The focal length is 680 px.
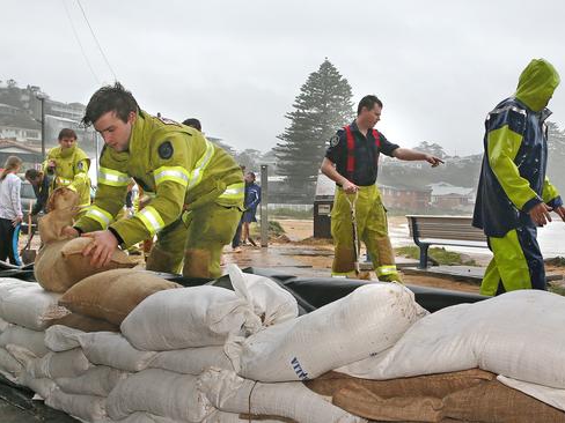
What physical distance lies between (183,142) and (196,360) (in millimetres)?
1416

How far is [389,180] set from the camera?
70.7 meters

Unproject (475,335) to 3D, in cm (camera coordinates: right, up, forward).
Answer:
(49, -32, 174)

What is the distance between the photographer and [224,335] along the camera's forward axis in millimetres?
2284

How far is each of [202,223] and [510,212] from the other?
1670 mm

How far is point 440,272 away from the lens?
8805 millimetres

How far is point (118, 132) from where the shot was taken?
342cm

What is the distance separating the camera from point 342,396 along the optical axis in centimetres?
190

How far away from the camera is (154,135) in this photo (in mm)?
3502

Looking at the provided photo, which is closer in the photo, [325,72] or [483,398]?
[483,398]

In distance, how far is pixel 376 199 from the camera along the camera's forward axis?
570 cm

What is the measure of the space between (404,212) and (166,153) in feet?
201

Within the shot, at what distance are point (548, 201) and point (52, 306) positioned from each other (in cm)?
284

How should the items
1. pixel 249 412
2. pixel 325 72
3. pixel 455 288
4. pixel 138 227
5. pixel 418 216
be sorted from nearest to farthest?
pixel 249 412 < pixel 138 227 < pixel 455 288 < pixel 418 216 < pixel 325 72

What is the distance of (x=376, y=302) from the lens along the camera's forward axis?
192cm

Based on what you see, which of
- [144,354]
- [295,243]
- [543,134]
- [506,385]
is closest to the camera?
[506,385]

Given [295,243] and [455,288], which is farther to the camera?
[295,243]

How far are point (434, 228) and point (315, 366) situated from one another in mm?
7362

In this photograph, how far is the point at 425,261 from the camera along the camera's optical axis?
9382mm

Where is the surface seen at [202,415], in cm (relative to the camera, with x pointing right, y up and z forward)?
(-27, -68, 225)

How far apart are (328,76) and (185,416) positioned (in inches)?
2419

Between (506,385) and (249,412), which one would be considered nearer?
(506,385)

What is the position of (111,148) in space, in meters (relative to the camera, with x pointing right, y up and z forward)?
(-0.93, 0.34, 3.67)
